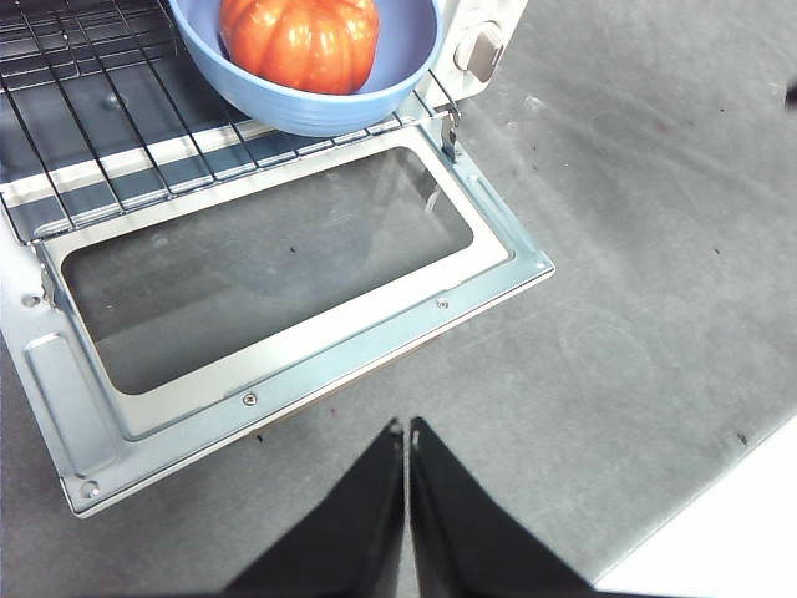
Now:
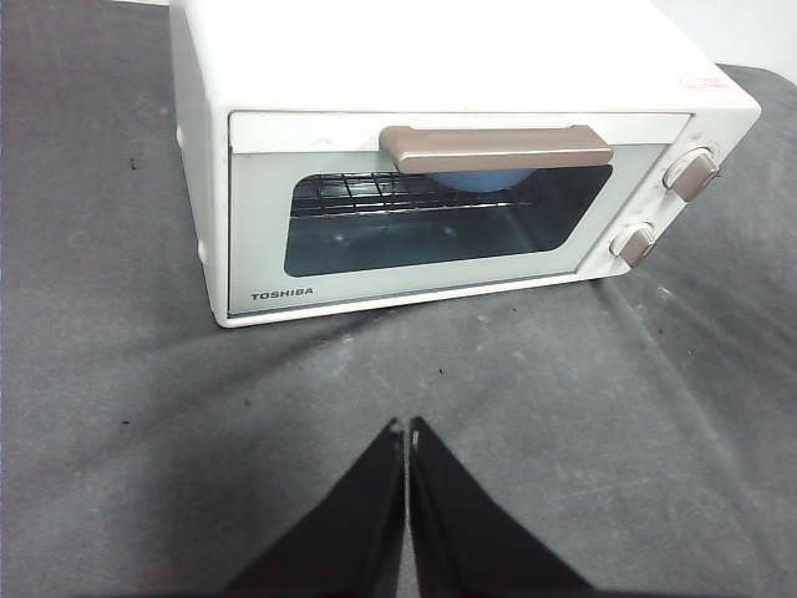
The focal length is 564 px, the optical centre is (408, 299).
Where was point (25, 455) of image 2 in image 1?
out of view
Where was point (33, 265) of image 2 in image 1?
out of view
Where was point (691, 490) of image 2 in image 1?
[581, 312]
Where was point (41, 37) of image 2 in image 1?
out of view
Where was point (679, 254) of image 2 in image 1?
[546, 54]
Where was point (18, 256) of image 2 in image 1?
out of view
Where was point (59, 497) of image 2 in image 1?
out of view
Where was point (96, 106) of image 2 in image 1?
out of view
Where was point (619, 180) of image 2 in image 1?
out of view
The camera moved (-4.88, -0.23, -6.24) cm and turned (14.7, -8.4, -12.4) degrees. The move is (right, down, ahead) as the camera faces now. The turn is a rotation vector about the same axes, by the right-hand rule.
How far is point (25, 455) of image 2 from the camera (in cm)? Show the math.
In image 1: out of view, so can't triangulate
Estimated depth ≈ 32.6 cm
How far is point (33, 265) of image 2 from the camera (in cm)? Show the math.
In image 1: out of view, so can't triangulate
Estimated depth ≈ 40.2 cm
